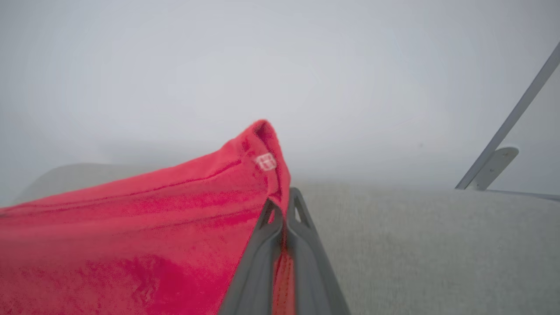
Is the spot at pixel (283, 92) nearer to the camera than the spot at pixel (338, 162), or the other way round?
spot at pixel (283, 92)
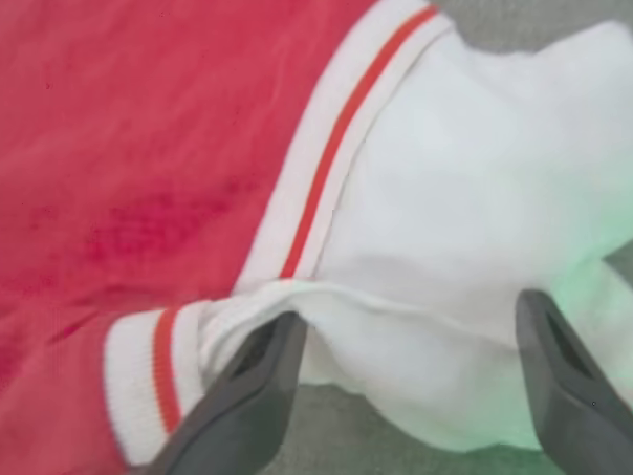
Is the spot at pixel (226, 136) nearer to the camera than the spot at pixel (577, 378), or the other way round?
spot at pixel (577, 378)
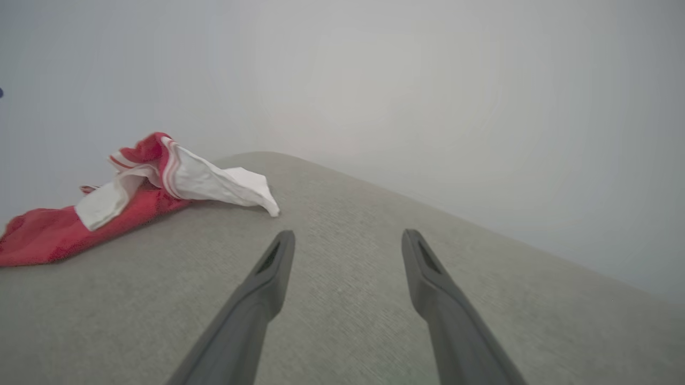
Is the spot at pixel (431, 56) nearer to the camera than the spot at pixel (289, 368), or the other way round?
spot at pixel (289, 368)
